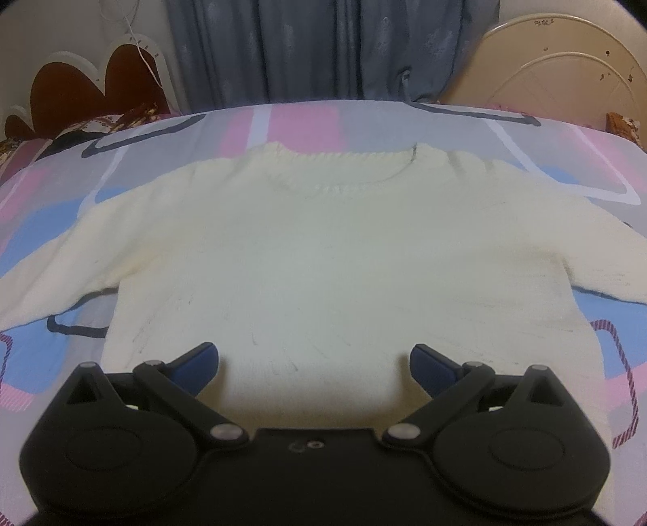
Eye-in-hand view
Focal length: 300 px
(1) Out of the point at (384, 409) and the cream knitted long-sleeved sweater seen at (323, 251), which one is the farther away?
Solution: The cream knitted long-sleeved sweater seen at (323, 251) is the farther one.
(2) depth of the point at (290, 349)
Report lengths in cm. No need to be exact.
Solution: 18 cm, roughly.
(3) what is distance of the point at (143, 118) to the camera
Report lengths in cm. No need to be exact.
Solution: It's roughly 103 cm from the lens.
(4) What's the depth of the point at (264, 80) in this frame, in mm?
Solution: It's roughly 1027 mm from the lens.
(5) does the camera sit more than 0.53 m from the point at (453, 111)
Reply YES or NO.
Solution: NO.
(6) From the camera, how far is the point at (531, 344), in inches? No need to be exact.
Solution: 6 in from the camera.
